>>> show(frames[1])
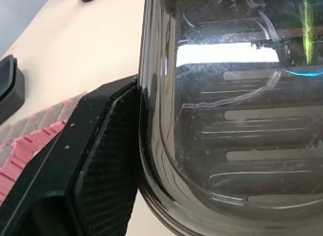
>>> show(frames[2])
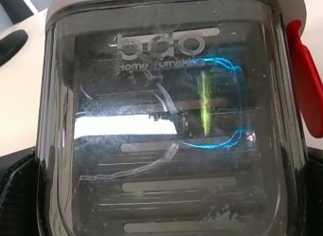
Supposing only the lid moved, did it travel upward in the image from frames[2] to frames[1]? yes
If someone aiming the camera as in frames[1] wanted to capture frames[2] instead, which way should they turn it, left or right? right
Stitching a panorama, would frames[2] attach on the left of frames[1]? no
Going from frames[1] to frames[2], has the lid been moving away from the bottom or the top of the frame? the top
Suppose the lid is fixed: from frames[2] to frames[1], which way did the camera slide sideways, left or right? left
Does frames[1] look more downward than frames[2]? yes
